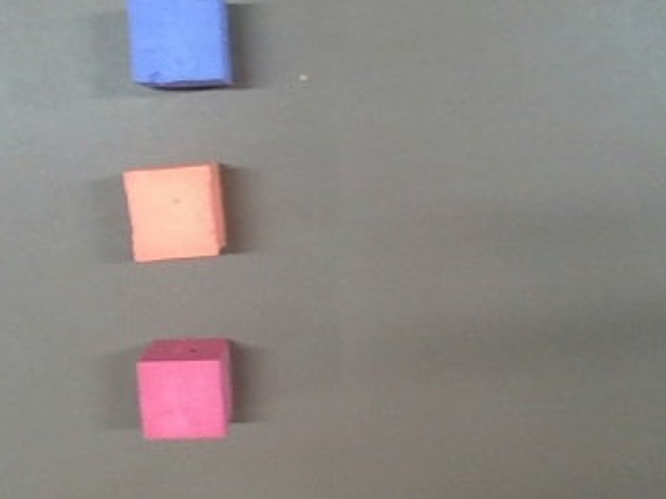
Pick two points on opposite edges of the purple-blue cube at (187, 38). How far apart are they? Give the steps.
True size ~ 6.7 cm
Edges: (128, 38), (229, 38)
Size in pixels = 229 - 128 = 101 px
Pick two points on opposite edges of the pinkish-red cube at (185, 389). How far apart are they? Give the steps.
True size ~ 6.7 cm
Edges: (139, 389), (231, 389)
Size in pixels = 231 - 139 = 92 px
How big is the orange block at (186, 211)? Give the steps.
True size ~ 6.7 cm
Edges: (128, 217), (224, 208)
Size in pixels = sqrt((224 - 128)**2 + (217 - 208)**2) = 96 px
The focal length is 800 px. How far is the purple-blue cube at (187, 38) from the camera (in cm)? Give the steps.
Distance from the camera = focal length * true size / size in pixels = 800 * 6.7 / 101 = 53.1 cm
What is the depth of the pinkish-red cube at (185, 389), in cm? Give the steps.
Distance from the camera = focal length * true size / size in pixels = 800 * 6.7 / 92 = 58.3 cm
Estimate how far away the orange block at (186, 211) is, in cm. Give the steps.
Distance from the camera = focal length * true size / size in pixels = 800 * 6.7 / 96 = 55.8 cm
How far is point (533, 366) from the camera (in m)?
0.630
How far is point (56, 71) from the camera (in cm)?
59.3
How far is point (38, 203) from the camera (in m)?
0.612
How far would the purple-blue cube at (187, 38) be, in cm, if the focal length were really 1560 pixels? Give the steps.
Distance from the camera = focal length * true size / size in pixels = 1560 * 6.7 / 101 = 103.5 cm
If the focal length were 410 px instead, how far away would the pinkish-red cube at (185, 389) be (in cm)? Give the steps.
Distance from the camera = focal length * true size / size in pixels = 410 * 6.7 / 92 = 29.9 cm
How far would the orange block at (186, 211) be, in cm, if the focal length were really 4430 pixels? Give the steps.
Distance from the camera = focal length * true size / size in pixels = 4430 * 6.7 / 96 = 309.2 cm
